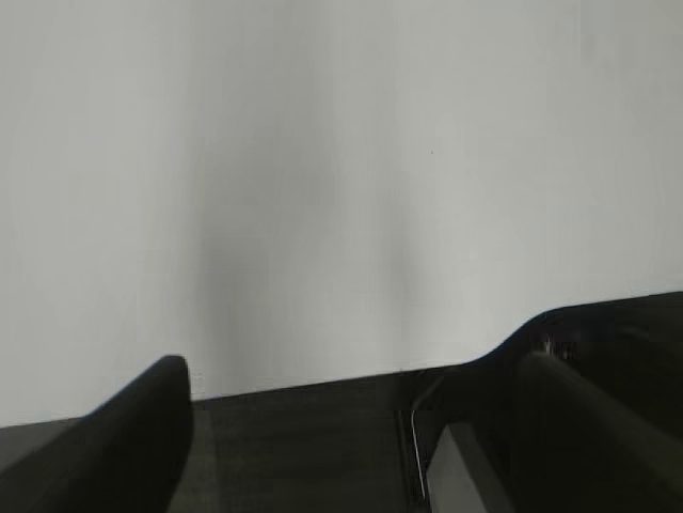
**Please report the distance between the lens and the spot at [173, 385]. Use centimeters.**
10.2

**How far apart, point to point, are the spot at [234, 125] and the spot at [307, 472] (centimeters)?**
77.9

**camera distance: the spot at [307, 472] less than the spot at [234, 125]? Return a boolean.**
false

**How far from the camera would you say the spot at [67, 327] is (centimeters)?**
31.8

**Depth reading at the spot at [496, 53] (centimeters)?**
31.0

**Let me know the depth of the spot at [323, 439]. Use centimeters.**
92.0

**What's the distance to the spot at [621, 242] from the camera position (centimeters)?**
29.7

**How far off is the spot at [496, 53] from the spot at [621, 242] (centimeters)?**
12.9

